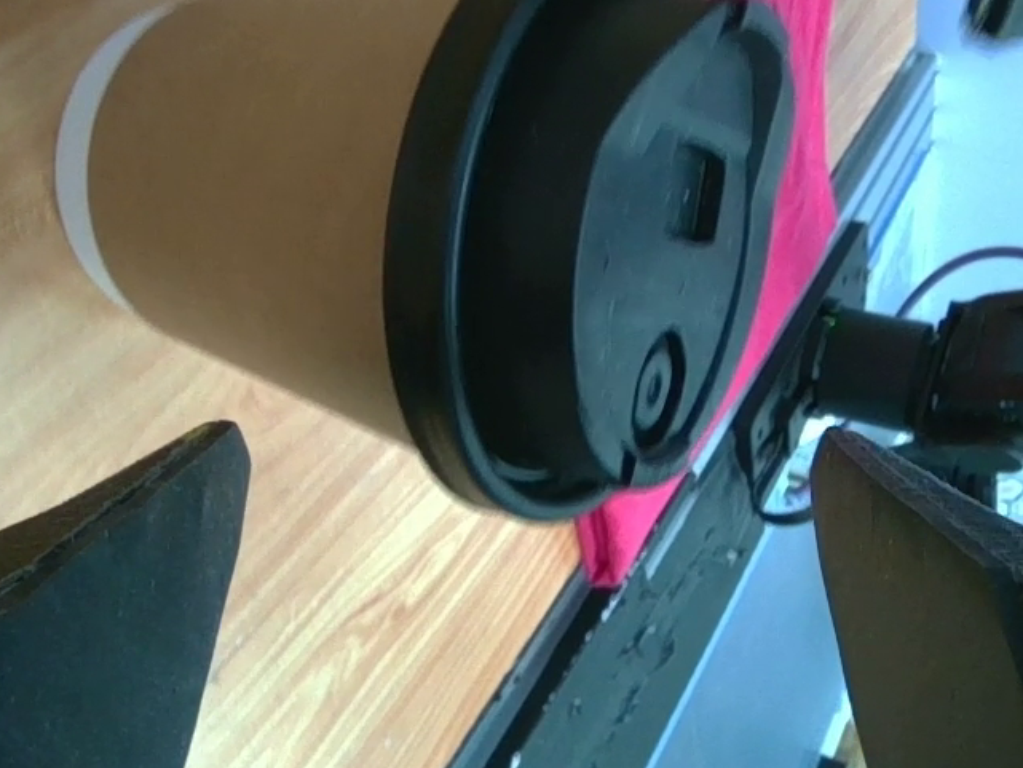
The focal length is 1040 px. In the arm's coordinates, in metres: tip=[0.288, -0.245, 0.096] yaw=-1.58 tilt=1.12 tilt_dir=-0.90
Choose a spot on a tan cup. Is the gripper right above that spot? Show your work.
Tan cup: pixel (238, 107)
Going straight down, the gripper lands at: (528, 454)
Gap right in the picture ~ -0.011 m
Gap up in the picture ~ 0.047 m
Picture right, in the arm's axes = (cos(yaw), sin(yaw)) = (cos(-1.58), sin(-1.58)) = (-0.009, -1.000)
Picture up, in the arm's axes = (-sin(yaw), cos(yaw)) = (1.000, -0.009)
Move = gap right * picture right + gap up * picture up = -0.011 * (-0.009, -1.000) + 0.047 * (1.000, -0.009) = (0.047, 0.011) m
Target = tip + move = (0.288, -0.245) + (0.047, 0.011) = (0.335, -0.234) m
Distance to move = sqrt(0.047**2 + 0.011**2) = 0.048 m
Lined up (within 0.02 m)? 0.048 >= 0.02, so no
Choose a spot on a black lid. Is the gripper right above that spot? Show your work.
Black lid: pixel (600, 123)
Going straight down, the gripper lands at: (528, 454)
Gap right in the picture ~ -0.008 m (measured in the arm's xy plane; from this camera angle, the point appears right of the landing spot)
Gap up in the picture ~ 0.048 m
Picture right, in the arm's axes = (cos(yaw), sin(yaw)) = (cos(-1.58), sin(-1.58)) = (-0.009, -1.000)
Picture up, in the arm's axes = (-sin(yaw), cos(yaw)) = (1.000, -0.009)
Move = gap right * picture right + gap up * picture up = -0.008 * (-0.009, -1.000) + 0.048 * (1.000, -0.009) = (0.048, 0.008) m
Target = tip + move = (0.288, -0.245) + (0.048, 0.008) = (0.336, -0.237) m
Distance to move = sqrt(0.048**2 + 0.008**2) = 0.049 m
Lined up (within 0.02 m)? 0.049 >= 0.02, so no
